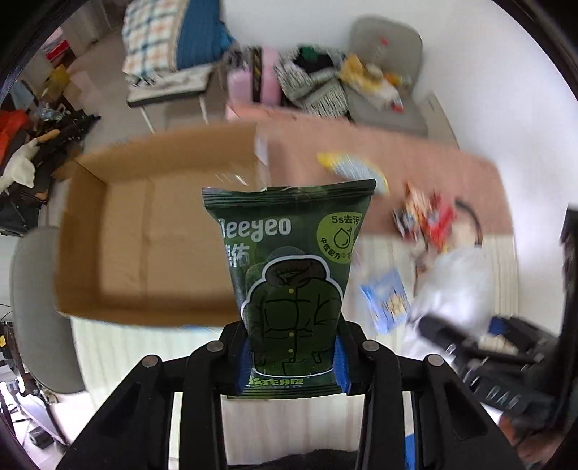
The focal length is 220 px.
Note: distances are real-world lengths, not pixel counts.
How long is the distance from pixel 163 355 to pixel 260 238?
0.340m

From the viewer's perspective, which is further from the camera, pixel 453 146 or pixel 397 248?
pixel 453 146

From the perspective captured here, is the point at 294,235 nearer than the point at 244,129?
Yes

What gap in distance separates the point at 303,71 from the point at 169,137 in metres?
0.834

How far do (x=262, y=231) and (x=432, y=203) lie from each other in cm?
43.1

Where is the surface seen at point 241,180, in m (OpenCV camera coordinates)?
(-0.079, -0.107, 0.348)

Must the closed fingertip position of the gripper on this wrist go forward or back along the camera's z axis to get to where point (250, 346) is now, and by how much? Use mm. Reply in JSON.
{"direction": "back", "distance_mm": 34}

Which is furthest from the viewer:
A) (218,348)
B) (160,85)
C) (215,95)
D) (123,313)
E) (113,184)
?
(215,95)

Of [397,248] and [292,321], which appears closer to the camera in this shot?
[292,321]

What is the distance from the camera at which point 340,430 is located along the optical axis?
1.000ft

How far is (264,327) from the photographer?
9.5 cm

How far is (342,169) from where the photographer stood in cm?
35.3

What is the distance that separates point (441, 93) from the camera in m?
0.655

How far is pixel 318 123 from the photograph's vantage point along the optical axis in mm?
396

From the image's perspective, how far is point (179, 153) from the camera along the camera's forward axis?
0.292 metres

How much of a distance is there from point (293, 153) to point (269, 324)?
34.8 cm

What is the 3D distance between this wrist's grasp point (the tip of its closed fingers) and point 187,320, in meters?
0.164

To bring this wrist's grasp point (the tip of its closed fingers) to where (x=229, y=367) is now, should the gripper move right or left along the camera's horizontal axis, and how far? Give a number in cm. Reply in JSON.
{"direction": "left", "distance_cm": 2.2}

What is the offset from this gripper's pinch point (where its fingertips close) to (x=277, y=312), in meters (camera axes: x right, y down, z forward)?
(-0.005, -0.005, -0.037)

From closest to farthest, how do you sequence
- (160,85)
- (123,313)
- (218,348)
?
(218,348) → (123,313) → (160,85)

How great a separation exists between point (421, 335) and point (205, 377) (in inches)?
7.68

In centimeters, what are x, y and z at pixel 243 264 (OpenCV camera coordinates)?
(-2.0, 0.8, 9.4)

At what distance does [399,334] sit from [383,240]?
17.8cm

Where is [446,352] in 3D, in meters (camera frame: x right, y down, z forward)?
(0.134, 0.092, 0.139)

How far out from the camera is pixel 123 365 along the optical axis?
0.277 metres

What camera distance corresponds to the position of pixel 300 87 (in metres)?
0.775

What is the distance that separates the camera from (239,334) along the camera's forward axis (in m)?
0.093
